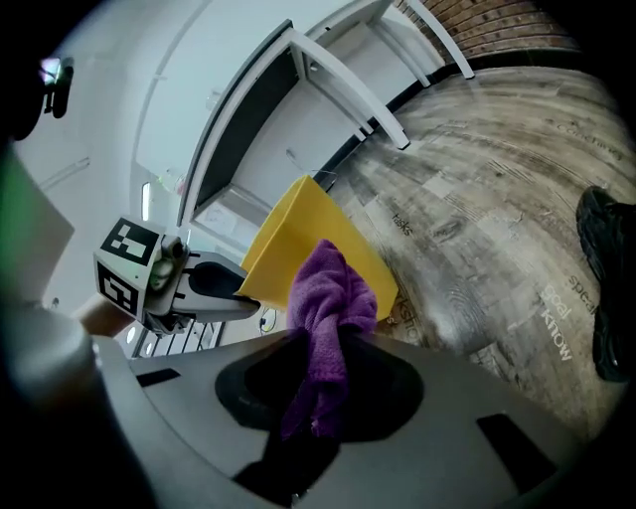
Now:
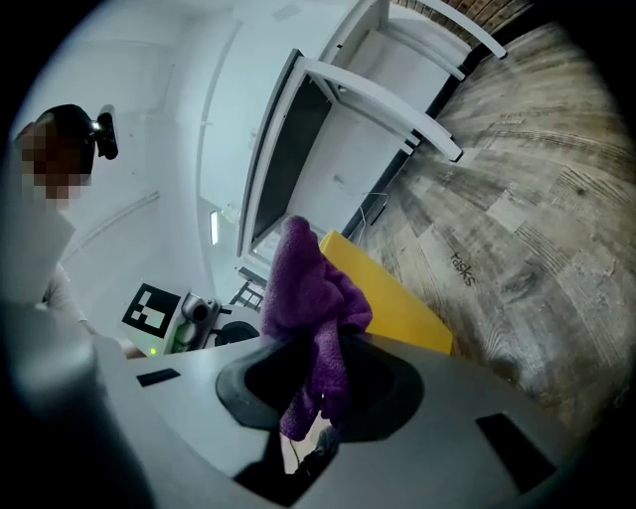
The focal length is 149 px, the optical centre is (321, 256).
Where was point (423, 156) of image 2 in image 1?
[374, 143]
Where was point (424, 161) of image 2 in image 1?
[374, 148]
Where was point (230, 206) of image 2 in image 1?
[169, 172]
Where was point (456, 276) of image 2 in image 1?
[397, 230]
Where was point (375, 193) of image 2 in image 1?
[325, 171]
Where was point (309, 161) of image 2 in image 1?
[263, 131]
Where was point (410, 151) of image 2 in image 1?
[363, 138]
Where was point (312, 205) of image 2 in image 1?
[261, 176]
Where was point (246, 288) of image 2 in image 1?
hidden
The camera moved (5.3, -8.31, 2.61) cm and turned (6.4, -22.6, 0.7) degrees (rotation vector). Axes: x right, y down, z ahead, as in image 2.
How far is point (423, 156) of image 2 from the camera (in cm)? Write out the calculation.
In image 1: (374, 143)
Lens distortion: too large to triangulate
Depth ≈ 72.1 cm
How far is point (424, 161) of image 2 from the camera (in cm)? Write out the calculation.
In image 1: (374, 148)
Lens distortion: too large to triangulate
Depth ≈ 68.5 cm
